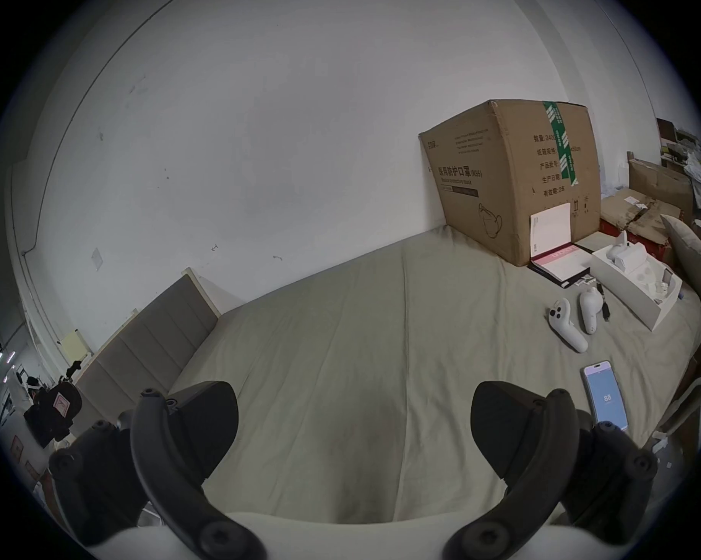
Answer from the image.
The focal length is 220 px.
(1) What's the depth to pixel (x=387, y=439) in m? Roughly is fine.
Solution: The camera is 0.30 meters from pixel (x=387, y=439).
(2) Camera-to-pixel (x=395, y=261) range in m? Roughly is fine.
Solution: Approximately 0.90 meters.
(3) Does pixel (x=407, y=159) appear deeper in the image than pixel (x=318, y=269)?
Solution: no
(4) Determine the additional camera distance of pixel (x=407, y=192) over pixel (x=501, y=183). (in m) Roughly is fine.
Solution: 0.53 meters, approximately.
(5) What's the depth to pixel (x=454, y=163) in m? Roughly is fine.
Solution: 0.71 meters from the camera.
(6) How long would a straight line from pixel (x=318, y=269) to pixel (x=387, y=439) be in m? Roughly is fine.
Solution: About 0.96 meters, straight-line.
